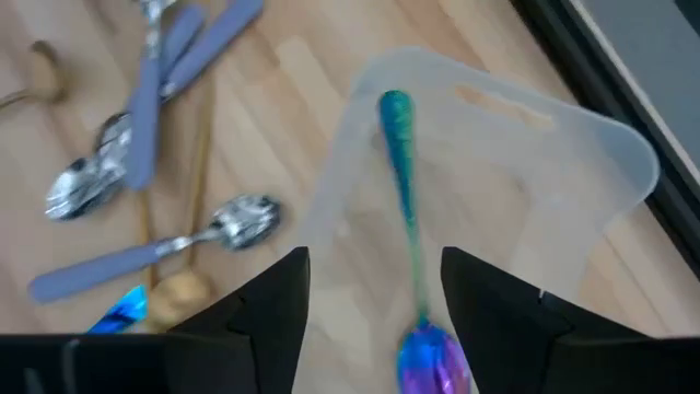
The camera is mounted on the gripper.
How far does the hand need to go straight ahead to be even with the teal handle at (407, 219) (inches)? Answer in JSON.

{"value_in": 4.4}

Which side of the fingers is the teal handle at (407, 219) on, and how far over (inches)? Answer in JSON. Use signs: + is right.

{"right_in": 1.0}

